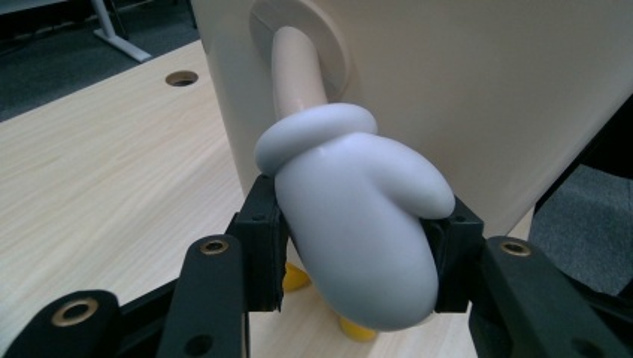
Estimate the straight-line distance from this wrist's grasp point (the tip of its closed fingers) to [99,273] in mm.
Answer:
271

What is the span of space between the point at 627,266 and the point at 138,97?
1422mm

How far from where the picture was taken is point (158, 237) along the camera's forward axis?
0.310 m

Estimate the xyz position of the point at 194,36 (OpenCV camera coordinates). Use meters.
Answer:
(-0.748, -0.881, 1.990)

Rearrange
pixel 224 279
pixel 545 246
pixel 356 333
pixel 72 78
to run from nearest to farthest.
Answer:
pixel 224 279 < pixel 356 333 < pixel 545 246 < pixel 72 78

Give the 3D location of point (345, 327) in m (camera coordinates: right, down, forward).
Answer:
(0.024, 0.120, 0.260)

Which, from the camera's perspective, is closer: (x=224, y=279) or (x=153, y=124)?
(x=224, y=279)

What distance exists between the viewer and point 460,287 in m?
0.080

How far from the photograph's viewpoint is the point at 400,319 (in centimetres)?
7.8

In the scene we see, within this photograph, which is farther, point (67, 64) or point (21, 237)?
point (67, 64)

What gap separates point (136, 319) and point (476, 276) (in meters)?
0.075

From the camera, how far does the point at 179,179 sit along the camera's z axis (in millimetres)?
363

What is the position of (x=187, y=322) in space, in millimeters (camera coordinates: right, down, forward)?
(-21, 23, 51)

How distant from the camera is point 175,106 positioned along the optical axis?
1.499 ft

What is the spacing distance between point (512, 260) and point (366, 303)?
33 millimetres

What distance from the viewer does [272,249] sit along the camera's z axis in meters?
0.078

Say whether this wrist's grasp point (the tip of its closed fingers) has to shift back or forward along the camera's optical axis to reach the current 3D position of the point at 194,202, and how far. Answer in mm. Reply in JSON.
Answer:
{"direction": "forward", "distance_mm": 229}

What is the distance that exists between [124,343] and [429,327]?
0.264 metres

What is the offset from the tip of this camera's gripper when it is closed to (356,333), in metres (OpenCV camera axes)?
(0.022, 0.115, 0.142)

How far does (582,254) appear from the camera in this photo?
104.3 cm

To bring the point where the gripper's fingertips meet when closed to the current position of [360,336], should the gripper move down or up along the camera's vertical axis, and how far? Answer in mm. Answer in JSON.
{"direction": "down", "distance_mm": 117}

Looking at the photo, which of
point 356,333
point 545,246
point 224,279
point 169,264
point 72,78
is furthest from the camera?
point 72,78

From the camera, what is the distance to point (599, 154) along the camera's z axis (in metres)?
1.167

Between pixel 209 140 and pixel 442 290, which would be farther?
pixel 209 140

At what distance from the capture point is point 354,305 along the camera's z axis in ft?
0.258

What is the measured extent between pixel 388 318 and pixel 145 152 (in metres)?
0.388

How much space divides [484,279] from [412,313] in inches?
0.73
